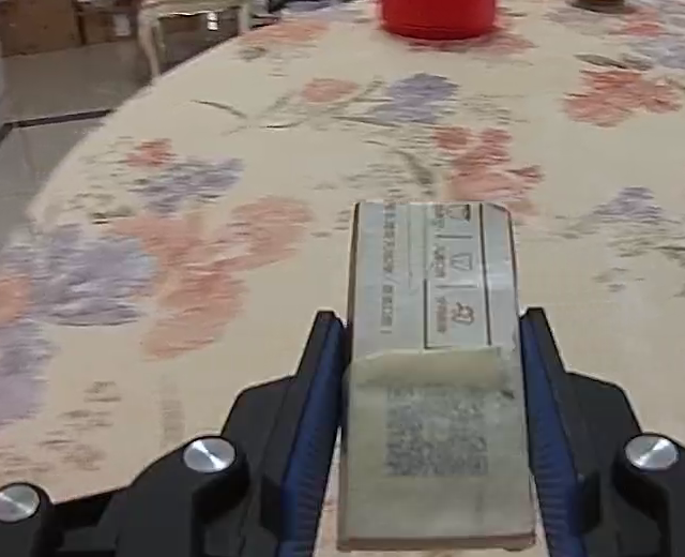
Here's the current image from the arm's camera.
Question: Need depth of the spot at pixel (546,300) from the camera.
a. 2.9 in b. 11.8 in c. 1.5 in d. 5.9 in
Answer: b.

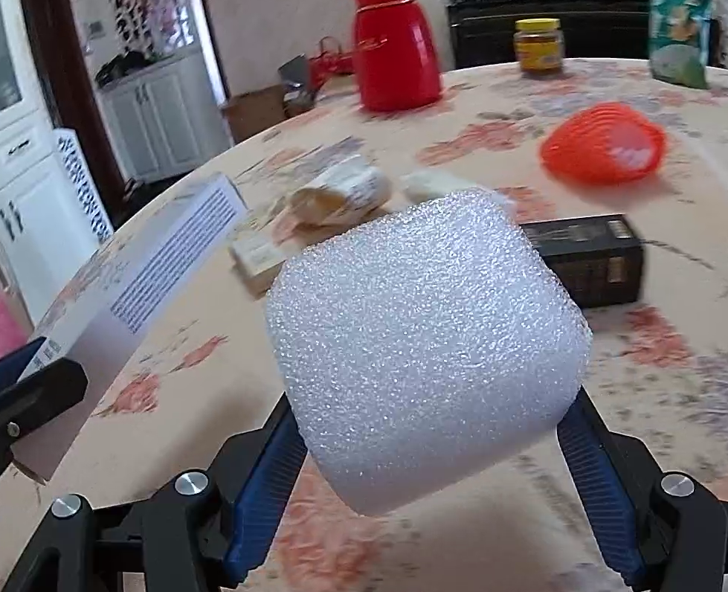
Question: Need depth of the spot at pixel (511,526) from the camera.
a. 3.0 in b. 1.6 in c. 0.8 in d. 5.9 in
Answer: d.

